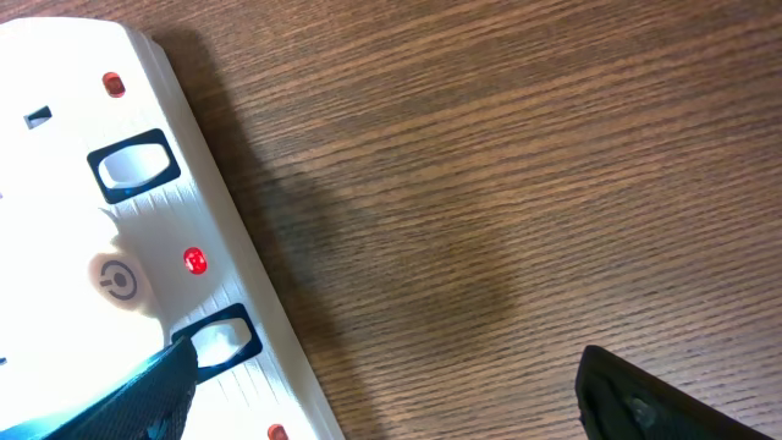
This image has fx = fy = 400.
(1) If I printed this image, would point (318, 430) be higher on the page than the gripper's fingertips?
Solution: No.
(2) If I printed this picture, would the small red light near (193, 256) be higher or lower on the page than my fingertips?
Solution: Higher.
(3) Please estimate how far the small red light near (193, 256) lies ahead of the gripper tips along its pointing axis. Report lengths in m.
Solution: 0.024 meters.
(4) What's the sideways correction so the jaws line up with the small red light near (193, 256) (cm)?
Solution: Left by 5.4 centimeters.
